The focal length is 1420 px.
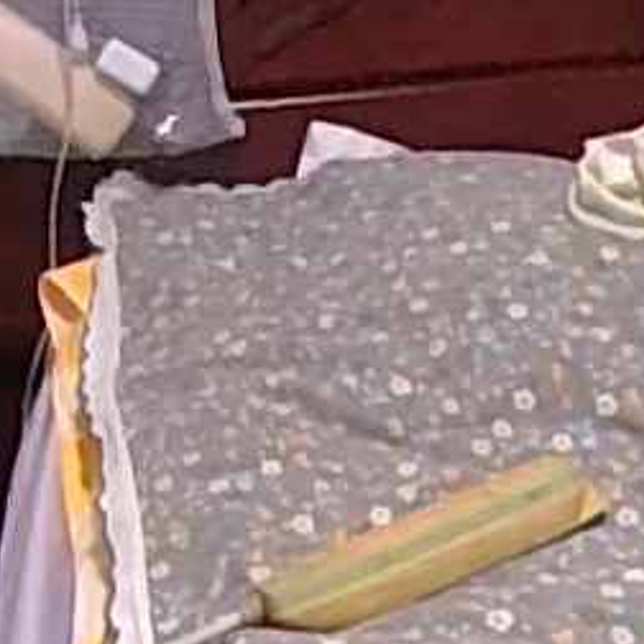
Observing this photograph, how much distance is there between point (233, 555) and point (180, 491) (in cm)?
6.7

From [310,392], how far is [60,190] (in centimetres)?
41.7

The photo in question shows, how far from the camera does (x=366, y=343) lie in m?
0.89

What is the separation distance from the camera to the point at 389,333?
0.89m

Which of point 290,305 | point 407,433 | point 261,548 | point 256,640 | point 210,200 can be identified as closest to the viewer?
point 256,640

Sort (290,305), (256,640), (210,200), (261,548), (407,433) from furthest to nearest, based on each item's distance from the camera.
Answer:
(210,200)
(290,305)
(407,433)
(261,548)
(256,640)

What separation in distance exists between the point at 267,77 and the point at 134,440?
19.50 inches

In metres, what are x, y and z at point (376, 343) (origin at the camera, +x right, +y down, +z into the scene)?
(0.034, 0.013, 0.885)

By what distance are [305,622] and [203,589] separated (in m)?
0.08

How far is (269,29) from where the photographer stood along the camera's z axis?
1.25 m

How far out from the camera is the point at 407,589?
0.67 metres

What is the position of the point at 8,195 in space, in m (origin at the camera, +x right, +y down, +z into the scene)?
(-0.269, -0.109, 1.211)

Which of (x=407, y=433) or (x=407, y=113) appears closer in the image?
(x=407, y=433)

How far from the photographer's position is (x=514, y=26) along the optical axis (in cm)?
128.6

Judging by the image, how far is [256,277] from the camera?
1.05 meters

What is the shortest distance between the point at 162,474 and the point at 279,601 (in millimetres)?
159

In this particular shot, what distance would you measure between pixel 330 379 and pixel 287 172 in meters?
0.42

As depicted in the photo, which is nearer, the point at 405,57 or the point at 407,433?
the point at 407,433

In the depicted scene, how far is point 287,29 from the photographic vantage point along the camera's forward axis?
1.25 metres

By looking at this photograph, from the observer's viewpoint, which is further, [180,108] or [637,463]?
[180,108]

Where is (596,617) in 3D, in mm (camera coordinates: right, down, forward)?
(118, 126, 632)

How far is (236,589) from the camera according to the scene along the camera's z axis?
716 millimetres

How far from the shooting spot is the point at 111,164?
3.938 feet
